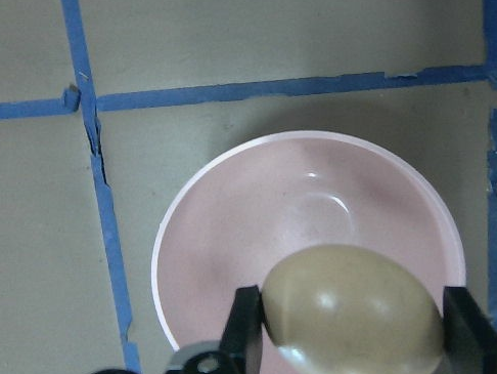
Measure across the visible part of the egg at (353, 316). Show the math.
True span ≈ 5.5 cm
Edge pixels: (265, 316), (440, 316)
Span in pixels = 440 − 265 = 175 px
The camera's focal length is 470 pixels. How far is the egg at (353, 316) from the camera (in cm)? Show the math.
Distance from the camera = focal length × true span ÷ span in pixels = 470 × 5.5 ÷ 175 = 14.8 cm
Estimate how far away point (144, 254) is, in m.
0.298
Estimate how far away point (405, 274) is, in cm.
15.3
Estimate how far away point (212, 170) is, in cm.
22.5
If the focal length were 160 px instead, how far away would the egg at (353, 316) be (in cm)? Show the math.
Distance from the camera = focal length × true span ÷ span in pixels = 160 × 5.5 ÷ 175 = 5.0 cm
